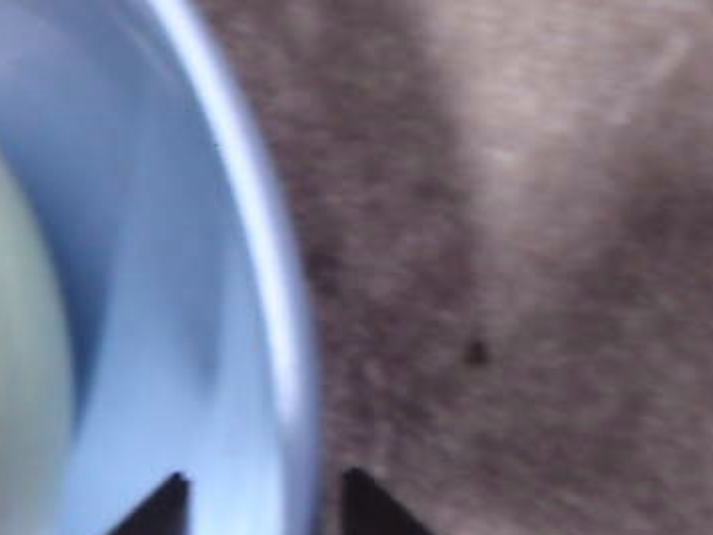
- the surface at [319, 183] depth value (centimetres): 13
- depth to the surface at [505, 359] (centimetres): 12
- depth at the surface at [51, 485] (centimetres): 13
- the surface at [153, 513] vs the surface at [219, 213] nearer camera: surface at [153, 513]
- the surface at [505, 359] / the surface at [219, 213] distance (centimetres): 5
